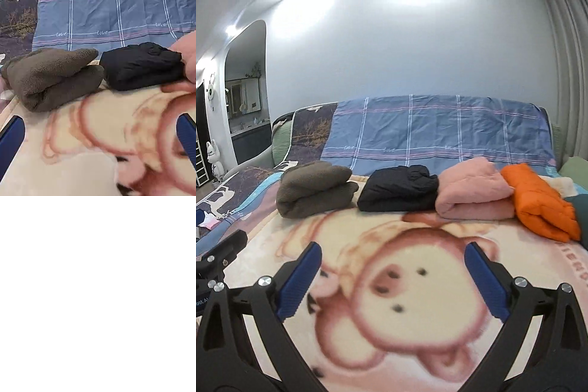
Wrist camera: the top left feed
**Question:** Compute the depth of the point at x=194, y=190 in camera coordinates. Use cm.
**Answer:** Measured from the camera, the point at x=194, y=190 is 26.3 centimeters away.

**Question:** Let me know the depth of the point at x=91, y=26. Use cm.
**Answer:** The distance from the camera to the point at x=91, y=26 is 110.9 centimeters.

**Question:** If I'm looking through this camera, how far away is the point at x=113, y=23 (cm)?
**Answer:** The camera is separated from the point at x=113, y=23 by 110.0 centimeters.

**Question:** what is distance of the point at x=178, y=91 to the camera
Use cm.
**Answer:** The point at x=178, y=91 lies at roughly 49.8 centimeters from the camera.

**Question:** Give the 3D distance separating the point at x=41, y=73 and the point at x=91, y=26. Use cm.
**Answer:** The estimated distance from the point at x=91, y=26 to the point at x=41, y=73 is 72.1 centimeters.

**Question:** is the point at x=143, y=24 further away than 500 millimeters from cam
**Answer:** yes

